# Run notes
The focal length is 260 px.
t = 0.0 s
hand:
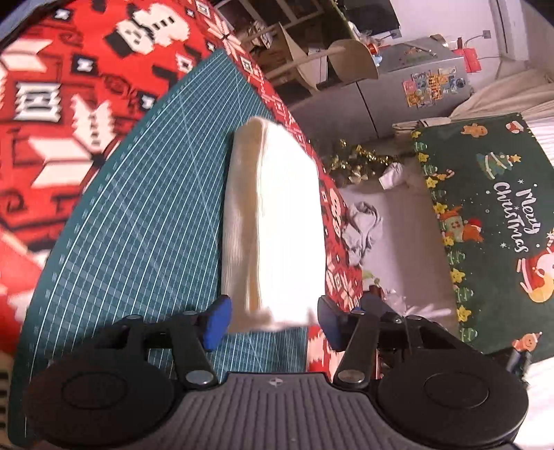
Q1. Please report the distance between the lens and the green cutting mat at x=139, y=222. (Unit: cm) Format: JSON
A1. {"result_cm": 15.3}

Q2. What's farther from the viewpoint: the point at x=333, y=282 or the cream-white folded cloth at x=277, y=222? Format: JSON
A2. {"result": "point at x=333, y=282"}

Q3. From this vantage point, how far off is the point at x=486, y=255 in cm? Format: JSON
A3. {"result_cm": 89.5}

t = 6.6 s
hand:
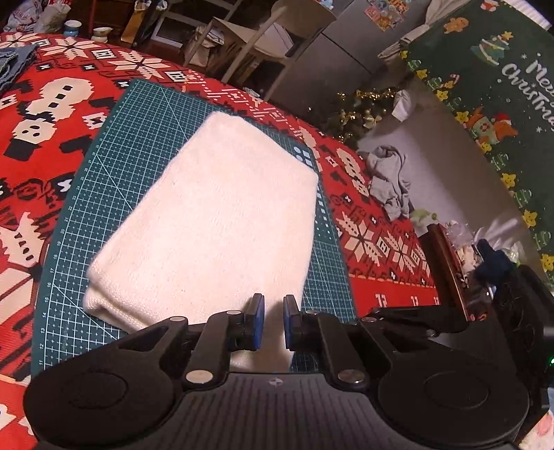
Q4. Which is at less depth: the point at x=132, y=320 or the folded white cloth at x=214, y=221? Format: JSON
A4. {"result": "point at x=132, y=320"}

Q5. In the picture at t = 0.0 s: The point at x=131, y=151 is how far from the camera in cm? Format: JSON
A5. {"result_cm": 15.3}

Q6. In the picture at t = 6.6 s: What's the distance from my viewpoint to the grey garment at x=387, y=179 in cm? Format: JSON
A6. {"result_cm": 48.6}

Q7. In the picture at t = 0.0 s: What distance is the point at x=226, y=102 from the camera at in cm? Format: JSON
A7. {"result_cm": 27.5}

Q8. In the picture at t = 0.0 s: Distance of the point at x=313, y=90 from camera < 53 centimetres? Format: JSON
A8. {"result": false}

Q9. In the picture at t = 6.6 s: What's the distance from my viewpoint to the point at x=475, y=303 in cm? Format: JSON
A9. {"result_cm": 65.5}

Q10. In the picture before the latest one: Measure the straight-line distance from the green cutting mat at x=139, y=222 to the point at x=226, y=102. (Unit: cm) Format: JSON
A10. {"result_cm": 19.9}

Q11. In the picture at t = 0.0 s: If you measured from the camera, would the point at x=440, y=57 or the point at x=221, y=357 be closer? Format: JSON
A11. {"result": "point at x=221, y=357"}

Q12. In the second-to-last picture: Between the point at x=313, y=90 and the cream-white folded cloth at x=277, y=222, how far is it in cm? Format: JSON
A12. {"result_cm": 120.7}

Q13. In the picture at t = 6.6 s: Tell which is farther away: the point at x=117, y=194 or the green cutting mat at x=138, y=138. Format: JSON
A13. {"result": "green cutting mat at x=138, y=138"}

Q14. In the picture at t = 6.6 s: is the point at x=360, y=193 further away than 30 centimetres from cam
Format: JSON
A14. {"result": true}

